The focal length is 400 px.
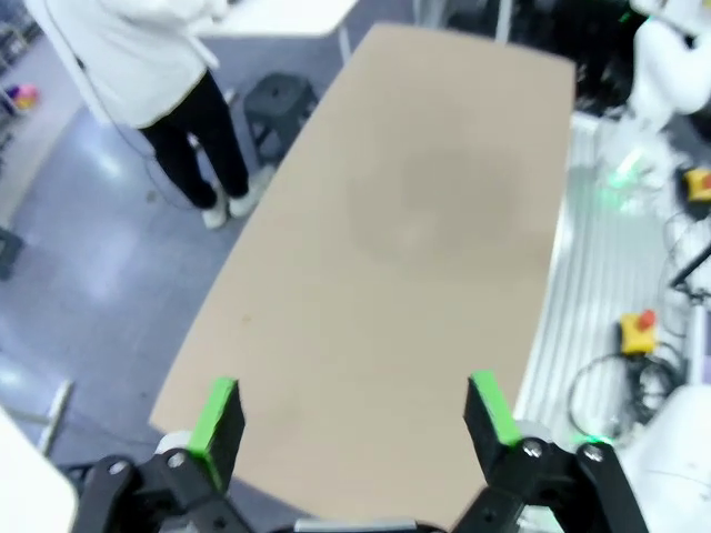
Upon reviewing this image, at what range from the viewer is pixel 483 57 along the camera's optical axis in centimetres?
93.9

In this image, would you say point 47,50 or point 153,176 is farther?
point 47,50

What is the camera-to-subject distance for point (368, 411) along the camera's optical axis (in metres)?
0.631

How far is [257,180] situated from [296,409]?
4.953ft

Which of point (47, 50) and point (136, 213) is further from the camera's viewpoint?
point (47, 50)

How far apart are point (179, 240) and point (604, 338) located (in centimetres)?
189.2

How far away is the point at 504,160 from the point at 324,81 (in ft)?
5.959

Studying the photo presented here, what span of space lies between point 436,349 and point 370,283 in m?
0.166

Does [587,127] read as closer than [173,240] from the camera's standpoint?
Yes

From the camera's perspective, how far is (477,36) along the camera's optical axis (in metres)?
2.279

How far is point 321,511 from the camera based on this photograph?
1.874 feet

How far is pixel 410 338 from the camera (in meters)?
0.671

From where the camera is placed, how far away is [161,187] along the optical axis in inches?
83.30

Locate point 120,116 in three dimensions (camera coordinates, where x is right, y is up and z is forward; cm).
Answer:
(-78.7, 53.0, 112.4)

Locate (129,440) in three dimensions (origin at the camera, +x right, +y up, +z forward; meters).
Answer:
(-1.032, -0.762, 1.537)

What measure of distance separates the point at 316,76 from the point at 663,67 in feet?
6.923

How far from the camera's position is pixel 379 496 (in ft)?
1.871

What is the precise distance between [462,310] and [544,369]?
24.9 cm

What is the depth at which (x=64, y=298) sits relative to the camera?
1.918 metres

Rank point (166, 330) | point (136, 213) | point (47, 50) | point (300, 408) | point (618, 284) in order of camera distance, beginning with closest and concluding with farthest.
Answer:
point (300, 408)
point (618, 284)
point (166, 330)
point (136, 213)
point (47, 50)

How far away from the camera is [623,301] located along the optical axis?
30.33 inches

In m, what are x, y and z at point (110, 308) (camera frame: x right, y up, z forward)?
(-1.278, -0.180, 1.840)

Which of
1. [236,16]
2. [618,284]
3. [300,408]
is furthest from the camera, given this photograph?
[236,16]
